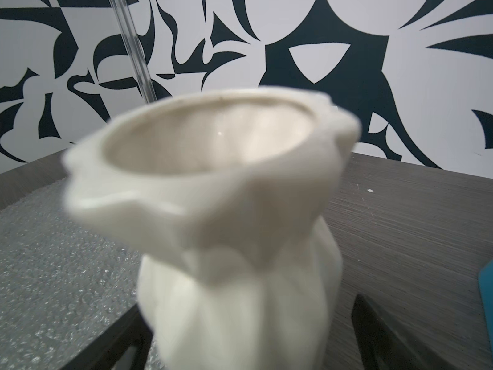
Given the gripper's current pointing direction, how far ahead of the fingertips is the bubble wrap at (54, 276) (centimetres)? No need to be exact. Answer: 10cm
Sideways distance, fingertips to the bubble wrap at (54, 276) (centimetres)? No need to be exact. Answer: Left: 24cm
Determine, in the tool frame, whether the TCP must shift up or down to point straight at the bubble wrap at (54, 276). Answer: Down
